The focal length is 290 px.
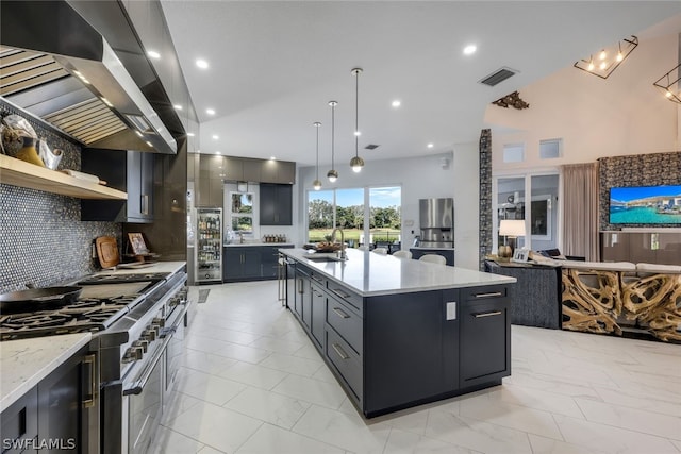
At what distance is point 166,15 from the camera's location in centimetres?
218

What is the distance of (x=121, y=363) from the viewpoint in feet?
3.80

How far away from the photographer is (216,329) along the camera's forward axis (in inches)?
141

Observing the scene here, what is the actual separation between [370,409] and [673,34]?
845cm

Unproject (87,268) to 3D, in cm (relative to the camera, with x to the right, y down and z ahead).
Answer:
(-215, 35, 246)

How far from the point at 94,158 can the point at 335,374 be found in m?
2.75

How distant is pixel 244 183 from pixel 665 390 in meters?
7.21

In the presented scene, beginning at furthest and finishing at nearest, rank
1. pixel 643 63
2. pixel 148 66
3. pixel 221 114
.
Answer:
pixel 643 63, pixel 221 114, pixel 148 66

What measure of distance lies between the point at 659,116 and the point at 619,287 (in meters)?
4.37

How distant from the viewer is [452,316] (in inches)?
81.2

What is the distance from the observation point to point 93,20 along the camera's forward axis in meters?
1.50

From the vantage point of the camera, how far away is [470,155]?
5.76 metres

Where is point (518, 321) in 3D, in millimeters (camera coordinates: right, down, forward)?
(2298, 1221, 3725)

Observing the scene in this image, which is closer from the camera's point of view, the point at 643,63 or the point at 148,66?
the point at 148,66

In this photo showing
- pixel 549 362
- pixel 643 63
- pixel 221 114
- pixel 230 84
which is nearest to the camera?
pixel 549 362

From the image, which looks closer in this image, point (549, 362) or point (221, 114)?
point (549, 362)

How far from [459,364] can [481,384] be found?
1.02ft

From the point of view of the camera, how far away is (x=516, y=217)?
246 inches

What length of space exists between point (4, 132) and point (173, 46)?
5.24ft

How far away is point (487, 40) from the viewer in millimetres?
2523

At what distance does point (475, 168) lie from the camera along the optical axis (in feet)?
18.8

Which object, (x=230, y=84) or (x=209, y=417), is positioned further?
(x=230, y=84)

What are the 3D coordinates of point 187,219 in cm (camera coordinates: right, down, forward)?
(-185, -9, 350)
